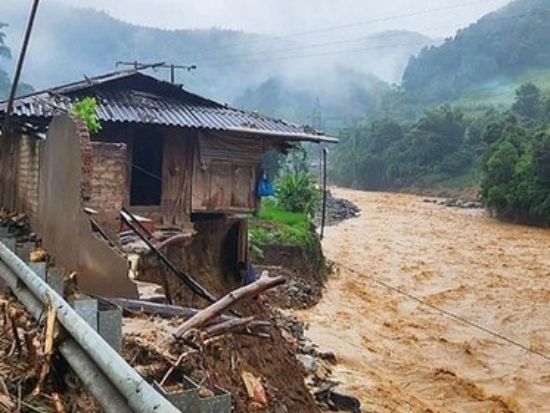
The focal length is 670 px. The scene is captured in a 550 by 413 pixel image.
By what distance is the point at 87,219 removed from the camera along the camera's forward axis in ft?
20.9

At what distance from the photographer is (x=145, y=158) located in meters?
14.4

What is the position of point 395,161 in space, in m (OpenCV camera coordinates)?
(11.85, -4.42, 66.40)

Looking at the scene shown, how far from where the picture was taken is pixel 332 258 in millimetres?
27388

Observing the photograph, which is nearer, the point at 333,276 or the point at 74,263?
the point at 74,263

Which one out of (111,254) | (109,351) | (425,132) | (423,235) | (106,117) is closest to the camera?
(109,351)

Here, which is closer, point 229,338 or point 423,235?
point 229,338

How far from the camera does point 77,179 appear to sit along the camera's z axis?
6469 mm

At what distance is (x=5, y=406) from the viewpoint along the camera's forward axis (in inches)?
123

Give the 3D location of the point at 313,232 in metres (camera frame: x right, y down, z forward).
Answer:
(1.39, 0.94, 24.60)

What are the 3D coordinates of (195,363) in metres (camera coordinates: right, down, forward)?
(-0.48, 0.95, 4.06)

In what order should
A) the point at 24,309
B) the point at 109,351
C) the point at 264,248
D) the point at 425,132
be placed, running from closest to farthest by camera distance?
the point at 109,351 → the point at 24,309 → the point at 264,248 → the point at 425,132

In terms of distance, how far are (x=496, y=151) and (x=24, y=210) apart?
1440 inches

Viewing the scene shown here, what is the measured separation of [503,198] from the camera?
39.6 meters

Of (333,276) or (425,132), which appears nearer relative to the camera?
(333,276)

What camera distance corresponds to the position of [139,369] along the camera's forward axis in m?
3.48

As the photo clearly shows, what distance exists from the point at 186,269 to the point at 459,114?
182 feet

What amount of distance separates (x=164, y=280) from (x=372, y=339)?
8.47 metres

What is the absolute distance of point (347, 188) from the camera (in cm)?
7454

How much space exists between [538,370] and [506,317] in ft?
13.6

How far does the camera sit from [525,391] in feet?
44.3

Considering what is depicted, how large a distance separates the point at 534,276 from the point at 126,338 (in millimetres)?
22408

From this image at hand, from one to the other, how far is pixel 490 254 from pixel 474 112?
5431 cm
